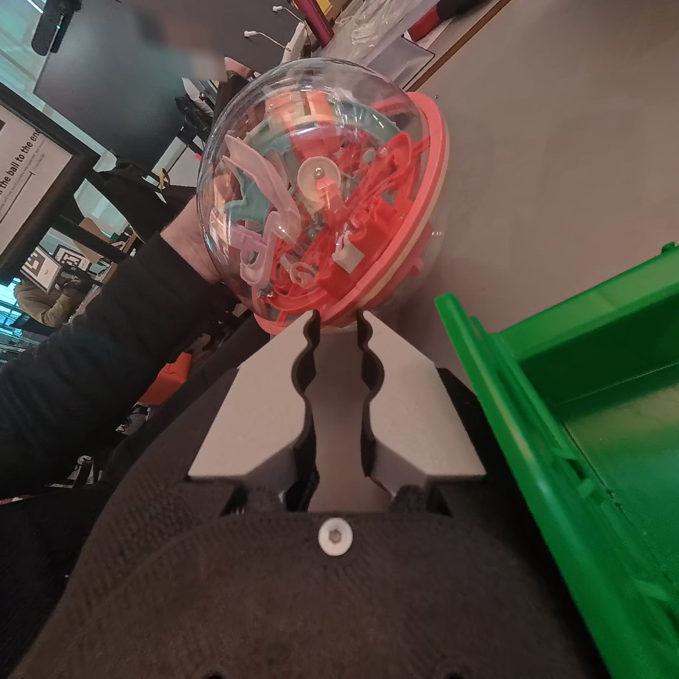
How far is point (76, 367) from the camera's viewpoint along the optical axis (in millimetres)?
295

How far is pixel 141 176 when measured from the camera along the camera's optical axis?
3.697 feet

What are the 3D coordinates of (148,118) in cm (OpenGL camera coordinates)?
(-185.3, 214.0, -275.7)

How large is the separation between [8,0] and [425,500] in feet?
19.413

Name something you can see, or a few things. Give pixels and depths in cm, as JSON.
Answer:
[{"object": "maze ball", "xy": [316, 191], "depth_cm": 13.8}, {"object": "framed sign", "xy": [25, 172], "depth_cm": 41.2}, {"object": "green plastic bin", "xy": [587, 422], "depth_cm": 12.3}]

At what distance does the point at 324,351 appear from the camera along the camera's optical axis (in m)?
0.257

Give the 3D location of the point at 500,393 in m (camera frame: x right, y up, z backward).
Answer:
(0.033, -0.011, -0.059)

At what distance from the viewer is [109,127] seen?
9.063 ft

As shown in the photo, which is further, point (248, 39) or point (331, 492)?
point (248, 39)

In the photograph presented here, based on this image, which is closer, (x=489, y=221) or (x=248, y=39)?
(x=489, y=221)

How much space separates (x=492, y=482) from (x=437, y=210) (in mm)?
242

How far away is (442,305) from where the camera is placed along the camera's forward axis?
0.079m

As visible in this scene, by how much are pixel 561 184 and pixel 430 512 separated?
0.728 feet

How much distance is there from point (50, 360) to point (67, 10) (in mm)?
3668

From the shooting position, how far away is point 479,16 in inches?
14.17

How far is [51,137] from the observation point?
0.417 m

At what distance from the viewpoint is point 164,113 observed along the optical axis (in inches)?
108.25

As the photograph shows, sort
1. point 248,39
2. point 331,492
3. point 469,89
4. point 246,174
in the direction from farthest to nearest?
point 248,39, point 469,89, point 331,492, point 246,174
